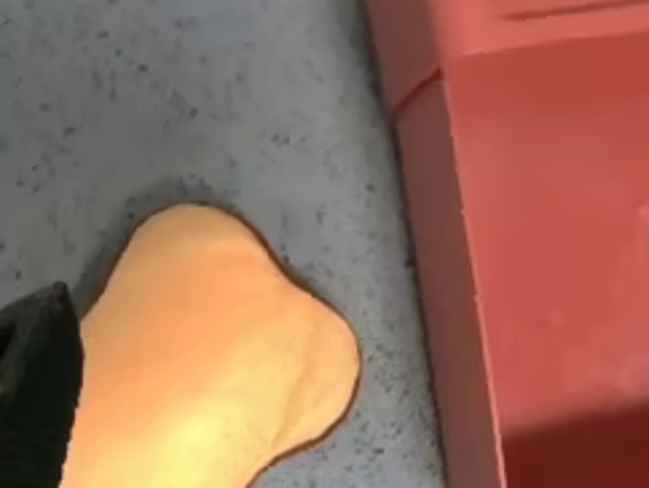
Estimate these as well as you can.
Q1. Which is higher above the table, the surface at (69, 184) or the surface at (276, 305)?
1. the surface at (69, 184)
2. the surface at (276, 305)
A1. 2.

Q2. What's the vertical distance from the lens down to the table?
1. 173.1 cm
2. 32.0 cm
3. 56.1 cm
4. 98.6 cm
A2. 2.

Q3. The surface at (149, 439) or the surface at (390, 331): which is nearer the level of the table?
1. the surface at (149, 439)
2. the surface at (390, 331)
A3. 2.

